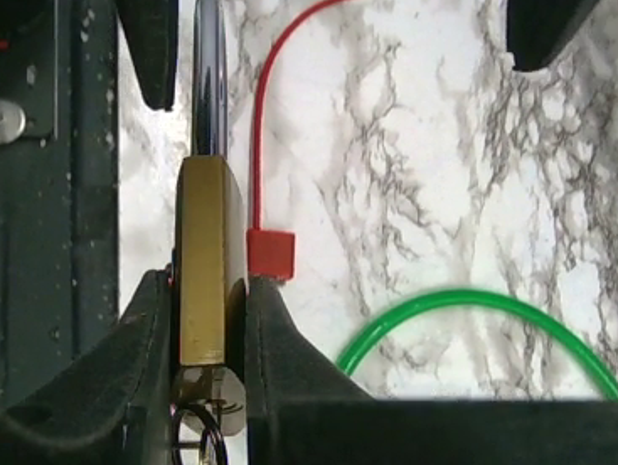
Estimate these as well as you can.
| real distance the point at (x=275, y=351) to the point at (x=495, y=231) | 45.5 centimetres. |
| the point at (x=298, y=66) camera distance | 49.5 centimetres. |
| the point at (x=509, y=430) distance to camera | 3.6 centimetres. |
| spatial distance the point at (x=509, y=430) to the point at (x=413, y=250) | 46.9 centimetres. |
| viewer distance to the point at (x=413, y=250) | 50.0 centimetres. |
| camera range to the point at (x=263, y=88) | 47.8 centimetres. |
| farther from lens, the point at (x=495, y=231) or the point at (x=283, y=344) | The point at (x=495, y=231). |
